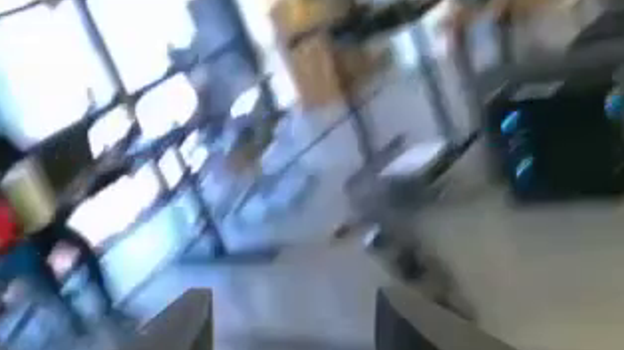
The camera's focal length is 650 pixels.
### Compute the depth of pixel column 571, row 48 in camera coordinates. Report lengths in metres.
2.862 m or so.

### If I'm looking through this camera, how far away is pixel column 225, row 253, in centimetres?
It's about 362.0 cm away.

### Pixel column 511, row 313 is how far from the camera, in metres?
Close to 2.268 m.

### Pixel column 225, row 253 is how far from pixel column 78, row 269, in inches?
Approximately 32.2 in.

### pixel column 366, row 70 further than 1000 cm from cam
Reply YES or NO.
NO.

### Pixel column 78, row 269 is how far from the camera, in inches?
Its depth is about 129.5 in.

